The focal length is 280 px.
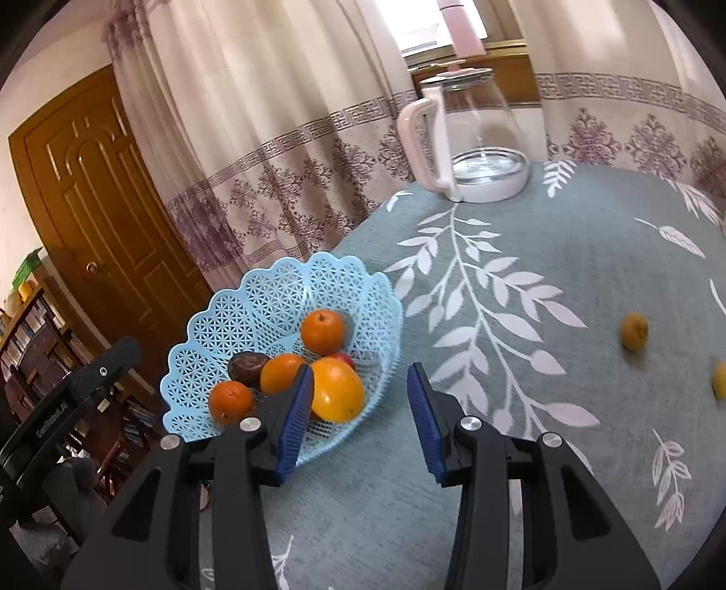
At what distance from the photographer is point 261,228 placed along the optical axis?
1.15 m

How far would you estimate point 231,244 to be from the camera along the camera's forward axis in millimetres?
1315

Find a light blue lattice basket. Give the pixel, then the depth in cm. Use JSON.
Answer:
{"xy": [272, 291], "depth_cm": 29.0}

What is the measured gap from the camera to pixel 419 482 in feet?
0.46

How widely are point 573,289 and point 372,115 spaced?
532mm

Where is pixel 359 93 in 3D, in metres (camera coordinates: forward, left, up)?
(0.490, 0.003, 0.448)

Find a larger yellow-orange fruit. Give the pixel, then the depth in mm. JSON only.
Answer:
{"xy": [338, 395], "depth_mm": 159}

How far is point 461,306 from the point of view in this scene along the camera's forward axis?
23.4 centimetres

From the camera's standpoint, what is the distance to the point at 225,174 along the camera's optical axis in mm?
985

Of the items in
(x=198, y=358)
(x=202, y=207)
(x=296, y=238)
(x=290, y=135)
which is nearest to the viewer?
(x=198, y=358)

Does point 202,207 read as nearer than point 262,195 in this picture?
No

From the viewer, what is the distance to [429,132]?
1.055ft

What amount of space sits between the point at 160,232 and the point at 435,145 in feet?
5.44

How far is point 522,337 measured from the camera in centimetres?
18.7

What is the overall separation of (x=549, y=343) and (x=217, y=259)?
148.3 centimetres

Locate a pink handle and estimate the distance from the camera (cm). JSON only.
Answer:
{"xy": [412, 139], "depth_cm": 30.3}

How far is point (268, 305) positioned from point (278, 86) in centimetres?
66.3

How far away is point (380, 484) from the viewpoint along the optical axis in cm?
14.7

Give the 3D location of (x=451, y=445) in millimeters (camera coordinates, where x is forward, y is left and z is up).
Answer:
(70, -26, -42)

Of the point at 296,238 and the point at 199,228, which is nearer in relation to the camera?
the point at 296,238
